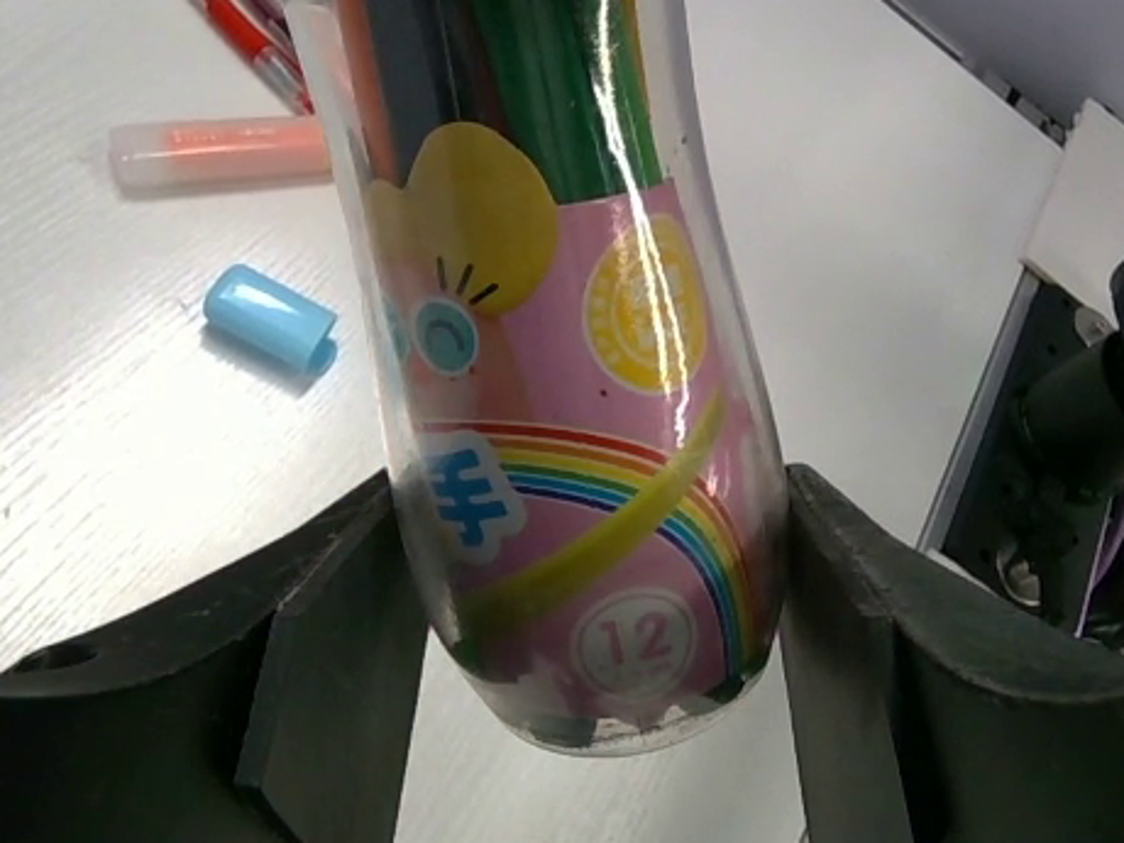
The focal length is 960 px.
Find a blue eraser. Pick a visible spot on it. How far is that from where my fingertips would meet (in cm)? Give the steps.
Where the fingertips would meet: at (604, 480), depth ≈ 14.9 cm
Blue eraser: at (252, 306), depth ≈ 32.4 cm
Ahead = object depth − fingertip depth = 32.4 − 14.9 = 17.5 cm
Right of the fingertips ≈ -12.6 cm
Down from the fingertips ≈ -4.0 cm
Total distance = √(ahead² + right² + down²) = √(17.5² + (-12.6)² + (-4.0)²) = 21.9 cm
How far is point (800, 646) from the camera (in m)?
0.122
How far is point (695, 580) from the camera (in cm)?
11.1
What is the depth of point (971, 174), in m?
0.559
